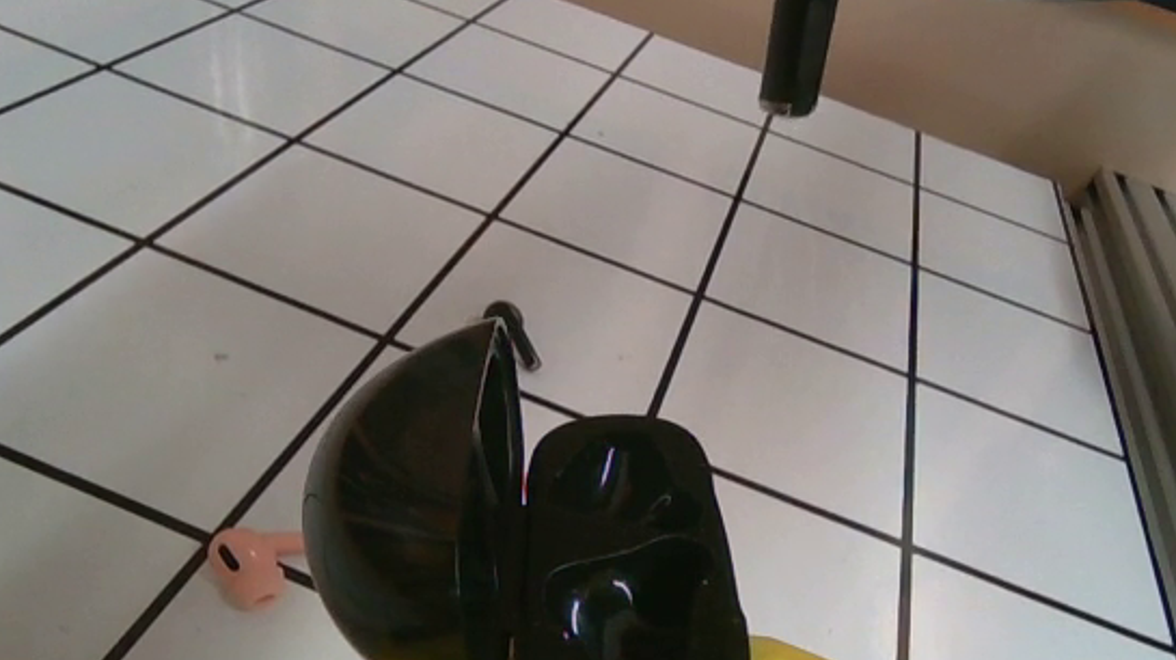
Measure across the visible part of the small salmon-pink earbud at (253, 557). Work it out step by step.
Physical size ≈ 2.1 cm
Opposite edges: (252, 609), (255, 529)
Size in pixels = √((255 − 252)² + (609 − 529)²) = 80 px
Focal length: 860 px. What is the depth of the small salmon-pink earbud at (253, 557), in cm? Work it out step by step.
Depth = focal length × physical size ÷ size in pixels = 860 × 2.1 ÷ 80 = 22.6 cm
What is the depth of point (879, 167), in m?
0.533
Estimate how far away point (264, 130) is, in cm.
39.4
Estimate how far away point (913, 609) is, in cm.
27.9
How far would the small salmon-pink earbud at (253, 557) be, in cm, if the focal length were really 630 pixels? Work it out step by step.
Depth = focal length × physical size ÷ size in pixels = 630 × 2.1 ÷ 80 = 16.5 cm
